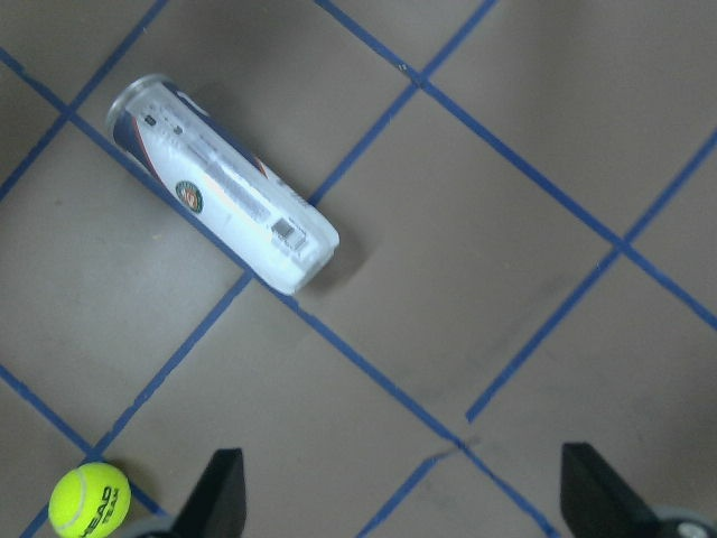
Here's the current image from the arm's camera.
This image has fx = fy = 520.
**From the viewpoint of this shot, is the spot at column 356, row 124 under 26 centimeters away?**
No

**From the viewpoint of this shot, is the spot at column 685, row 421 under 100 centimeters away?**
Yes

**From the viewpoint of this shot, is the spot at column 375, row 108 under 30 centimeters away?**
No

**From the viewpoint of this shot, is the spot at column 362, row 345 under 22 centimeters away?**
No

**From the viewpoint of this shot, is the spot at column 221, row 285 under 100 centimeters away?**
Yes

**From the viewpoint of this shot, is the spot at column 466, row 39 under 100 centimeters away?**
Yes

